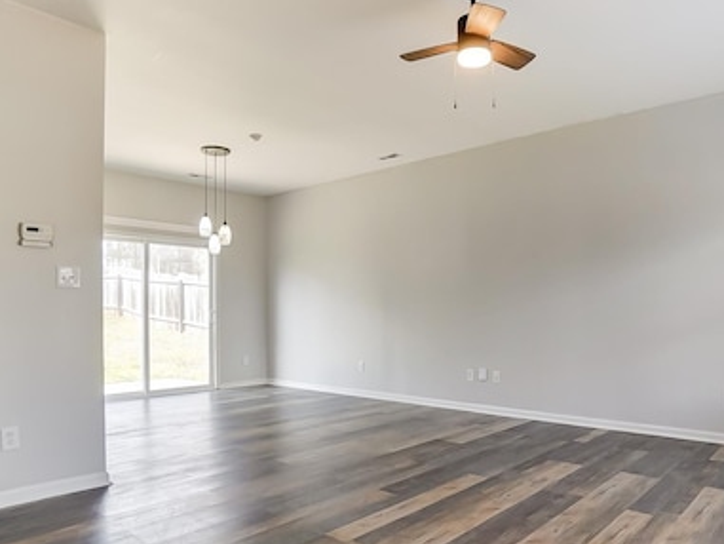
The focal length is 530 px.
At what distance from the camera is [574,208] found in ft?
16.0

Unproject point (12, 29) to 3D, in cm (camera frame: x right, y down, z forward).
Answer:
(-193, -134, 336)

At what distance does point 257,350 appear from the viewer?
8.18m

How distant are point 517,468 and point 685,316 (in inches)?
77.9

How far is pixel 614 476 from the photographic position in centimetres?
319

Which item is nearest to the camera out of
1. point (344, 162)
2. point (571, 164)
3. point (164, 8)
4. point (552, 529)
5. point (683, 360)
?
point (552, 529)

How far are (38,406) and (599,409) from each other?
4230mm

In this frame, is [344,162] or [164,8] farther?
[344,162]

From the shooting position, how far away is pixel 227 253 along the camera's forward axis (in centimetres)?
799

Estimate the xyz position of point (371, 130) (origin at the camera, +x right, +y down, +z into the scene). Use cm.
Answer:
(13, -134, 526)

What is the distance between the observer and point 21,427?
3230 millimetres

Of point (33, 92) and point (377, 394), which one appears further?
point (377, 394)

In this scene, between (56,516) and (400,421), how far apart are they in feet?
9.74

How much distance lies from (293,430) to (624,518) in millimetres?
3057

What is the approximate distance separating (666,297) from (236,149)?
4525 mm

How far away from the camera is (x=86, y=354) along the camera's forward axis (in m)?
3.47

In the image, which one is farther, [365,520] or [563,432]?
[563,432]

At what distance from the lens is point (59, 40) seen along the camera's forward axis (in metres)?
3.51

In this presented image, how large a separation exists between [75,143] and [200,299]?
14.5 ft

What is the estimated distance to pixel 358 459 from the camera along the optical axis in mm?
3829

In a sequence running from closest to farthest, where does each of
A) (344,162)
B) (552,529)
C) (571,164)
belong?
(552,529)
(571,164)
(344,162)

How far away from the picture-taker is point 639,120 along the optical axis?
4.48 m

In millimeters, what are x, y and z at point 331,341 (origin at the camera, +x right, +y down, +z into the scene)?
(-375, 964, 7289)
